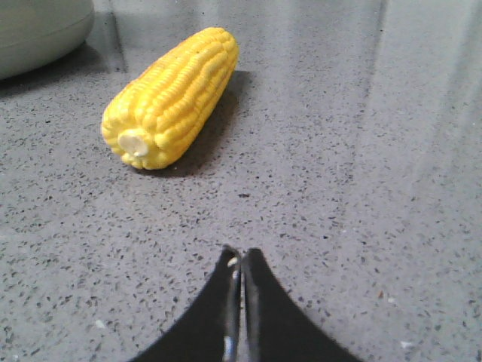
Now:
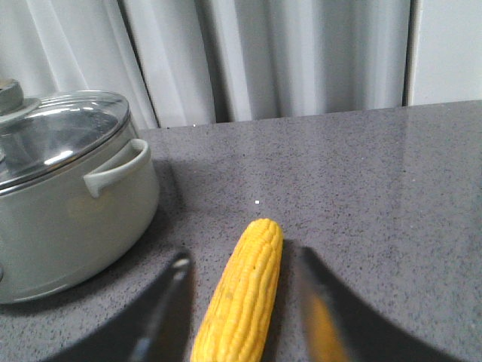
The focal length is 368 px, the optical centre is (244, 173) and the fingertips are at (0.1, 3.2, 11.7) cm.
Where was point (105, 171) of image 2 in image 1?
out of view
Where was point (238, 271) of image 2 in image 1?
[177, 52]
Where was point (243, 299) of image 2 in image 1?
[179, 70]
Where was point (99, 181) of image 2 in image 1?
out of view
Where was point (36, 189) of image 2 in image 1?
out of view
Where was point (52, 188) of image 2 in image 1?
out of view
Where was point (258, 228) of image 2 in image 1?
[209, 31]
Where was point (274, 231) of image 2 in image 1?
[228, 38]
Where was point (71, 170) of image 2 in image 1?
out of view
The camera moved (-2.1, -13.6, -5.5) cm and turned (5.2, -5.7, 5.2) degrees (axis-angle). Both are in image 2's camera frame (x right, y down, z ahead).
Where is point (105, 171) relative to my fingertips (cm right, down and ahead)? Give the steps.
In image 1: out of view, so can't triangulate
Depth by eye ≈ 33.4 cm
Right of the camera = (x - centre x) × depth / focal length = (105 - 244) × 33.4 / 368 = -12.6 cm
Down from the camera = (y - centre y) × depth / focal length = (171 - 173) × 33.4 / 368 = -0.2 cm
From the fingertips = (right, down, depth) - fingertips = (-12.6, -0.2, 33.4) - (0.1, 3.2, 11.7) = (-12.7, -3.4, 21.7) cm
Between the fingers? no
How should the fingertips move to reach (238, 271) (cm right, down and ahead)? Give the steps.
In image 1: (177, 52)
Lens distortion: small
Corrected for the turn = (177, 52) rotated by (-5.2, 5.7, -5.2) degrees = (207, 94)
Parallax in y = 94 - 271 = -177 px
Pixels from centre = 94 - 173 = -79 px
Depth = (focal length × move down - pixels from centre × move ahead) / parallax = (368 × (-13.6) - (-79) × (-5.5)) / (-177) = (-5004.8 - 434.5) / (-177) = -5439.3 / (-177) = 30.7 cm
Right of the camera = (x - centre x) × depth / focal length = (238 - 244) × 30.7 / 368 = -0.5 cm
Down from the camera = (y - centre y) × depth / focal length = (271 - 173) × 30.7 / 368 = 8.2 cm
From the fingertips = (right, down, depth) - fingertips = (-0.5, 8.2, 30.7) - (0.1, 3.2, 11.7) = (-0.6, 5.0, 19.0) cm
Between the fingers? no
